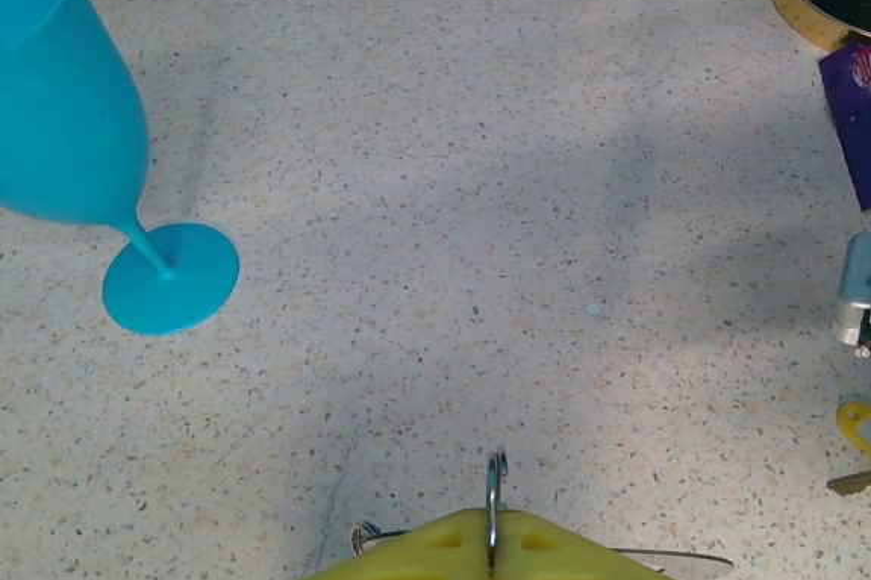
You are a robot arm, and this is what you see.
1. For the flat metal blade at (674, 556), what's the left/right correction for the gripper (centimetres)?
right by 8.1
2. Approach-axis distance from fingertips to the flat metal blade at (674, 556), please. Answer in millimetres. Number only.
120
